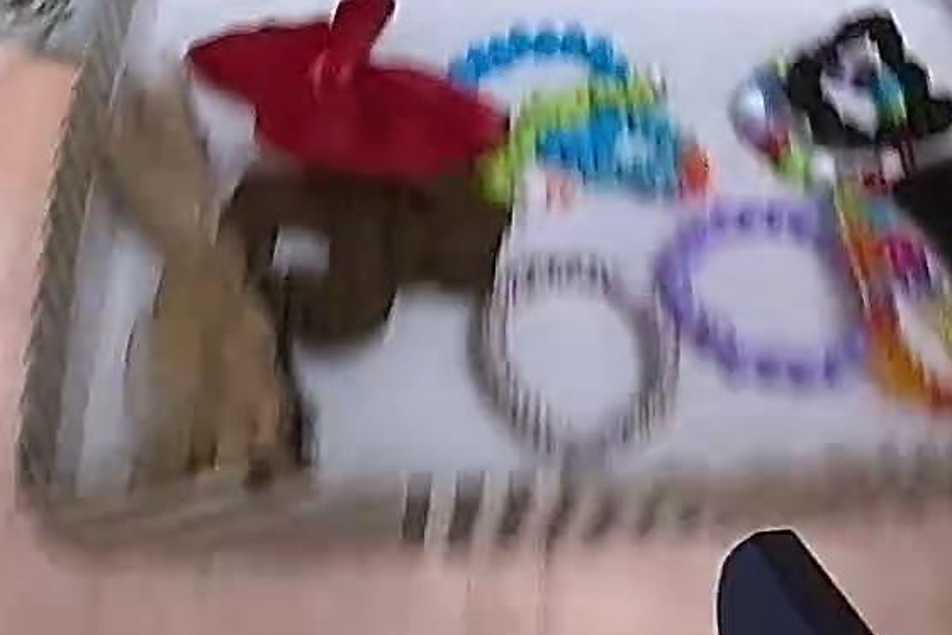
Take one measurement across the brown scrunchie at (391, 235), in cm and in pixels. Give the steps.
Physical size ~ 4.3 cm
Edges: (364, 341), (368, 178)
Apparent size = sqrt((368 - 364)**2 + (341 - 178)**2) = 163 px
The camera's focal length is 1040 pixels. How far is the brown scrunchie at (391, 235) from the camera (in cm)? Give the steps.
Depth = focal length * physical size / apparent size = 1040 * 4.3 / 163 = 27.4 cm
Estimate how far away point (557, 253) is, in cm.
28.3
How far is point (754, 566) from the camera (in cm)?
10.2
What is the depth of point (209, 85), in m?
0.33
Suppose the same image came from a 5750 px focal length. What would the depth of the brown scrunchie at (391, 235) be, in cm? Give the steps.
Depth = focal length * physical size / apparent size = 5750 * 4.3 / 163 = 151.7 cm
